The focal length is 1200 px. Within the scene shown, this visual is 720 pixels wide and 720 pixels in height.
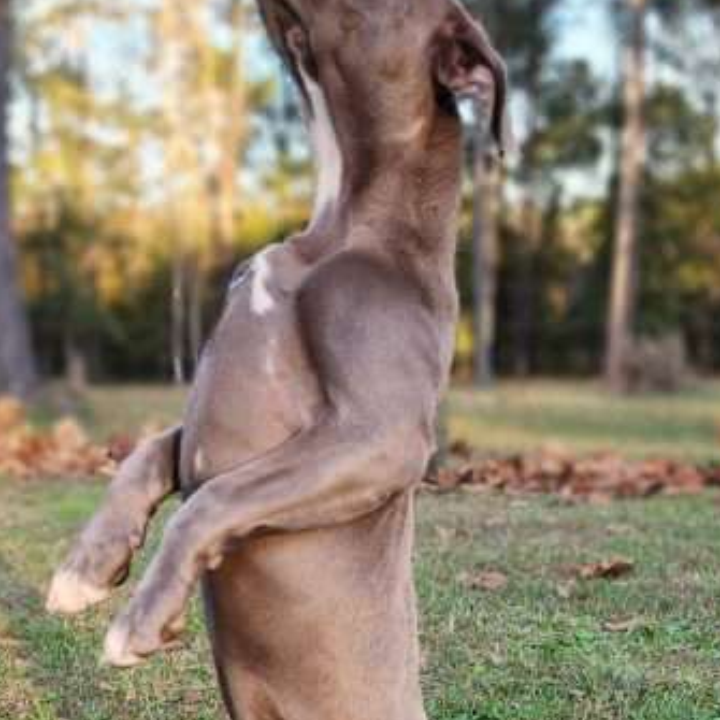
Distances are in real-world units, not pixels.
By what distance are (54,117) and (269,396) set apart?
111 ft

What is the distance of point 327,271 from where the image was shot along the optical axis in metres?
2.12

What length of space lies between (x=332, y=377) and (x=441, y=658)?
2426 millimetres

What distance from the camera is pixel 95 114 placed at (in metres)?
34.6

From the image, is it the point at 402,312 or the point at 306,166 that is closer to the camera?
the point at 402,312

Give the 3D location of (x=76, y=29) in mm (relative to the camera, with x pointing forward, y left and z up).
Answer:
(34020, 8187, 9570)

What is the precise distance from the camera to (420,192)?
2.26m

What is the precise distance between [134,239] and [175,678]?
2889 cm

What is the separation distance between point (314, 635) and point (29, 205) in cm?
3170

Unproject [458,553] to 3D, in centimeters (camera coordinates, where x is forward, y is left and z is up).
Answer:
(550, -44, -88)

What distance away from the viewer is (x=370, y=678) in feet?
6.99

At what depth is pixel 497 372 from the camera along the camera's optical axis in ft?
111

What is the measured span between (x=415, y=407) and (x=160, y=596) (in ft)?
1.70

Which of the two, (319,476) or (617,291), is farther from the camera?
(617,291)

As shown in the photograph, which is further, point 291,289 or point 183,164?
point 183,164

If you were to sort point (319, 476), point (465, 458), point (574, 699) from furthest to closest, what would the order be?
point (465, 458)
point (574, 699)
point (319, 476)

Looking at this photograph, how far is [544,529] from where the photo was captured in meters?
6.08

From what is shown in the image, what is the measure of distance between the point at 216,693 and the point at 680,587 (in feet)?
6.75

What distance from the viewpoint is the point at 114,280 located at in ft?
101

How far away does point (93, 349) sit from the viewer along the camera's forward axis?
2965 cm

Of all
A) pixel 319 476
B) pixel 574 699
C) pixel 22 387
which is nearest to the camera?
pixel 319 476

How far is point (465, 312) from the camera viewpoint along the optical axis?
1240 inches

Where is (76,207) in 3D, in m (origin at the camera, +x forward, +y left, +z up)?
(31.40, 7.55, 4.07)
